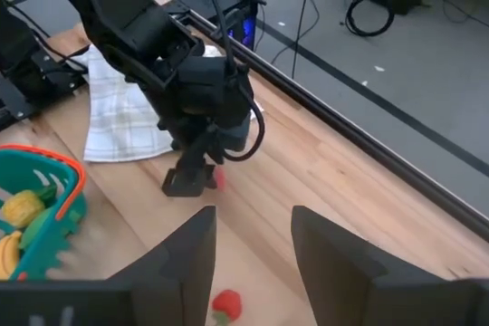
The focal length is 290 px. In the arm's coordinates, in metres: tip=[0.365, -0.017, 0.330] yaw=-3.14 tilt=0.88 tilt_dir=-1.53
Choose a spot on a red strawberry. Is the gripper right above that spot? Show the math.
Red strawberry: pixel (227, 307)
Spot straight below the gripper: (246, 301)
Offset right in the image ≈ -0.025 m
Offset up in the image ≈ -0.010 m
Image right, in the arm's axes = (cos(yaw), sin(yaw)) = (cos(-3.14), sin(-3.14)) = (-1.000, -0.002)
Image up, in the arm's axes = (-sin(yaw), cos(yaw)) = (0.002, -1.000)
Move = offset right × image right + offset up × image up = -0.025 × (-1.000, -0.002) + (-0.010) × (0.002, -1.000) = (0.025, 0.010) m
Goal = tip + move = (0.365, -0.017) + (0.025, 0.010) = (0.390, -0.007) m
Distance to move = √(0.025² + 0.010²) = 0.027 m
Lined up (within 0.02 m)? 0.027 ≥ 0.02, so no
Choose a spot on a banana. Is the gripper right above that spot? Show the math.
Banana: pixel (2, 261)
Spot straight below the gripper: (246, 301)
Offset right in the image ≈ -0.333 m
Offset up in the image ≈ 0.043 m
Image right, in the arm's axes = (cos(yaw), sin(yaw)) = (cos(-3.14), sin(-3.14)) = (-1.000, -0.002)
Image up, in the arm's axes = (-sin(yaw), cos(yaw)) = (0.002, -1.000)
Move = offset right × image right + offset up × image up = -0.333 × (-1.000, -0.002) + 0.043 × (0.002, -1.000) = (0.333, -0.042) m
Goal = tip + move = (0.365, -0.017) + (0.333, -0.042) = (0.698, -0.059) m
Distance to move = √(0.333² + (-0.042)²) = 0.336 m
Lined up (within 0.02 m)? 0.336 ≥ 0.02, so no
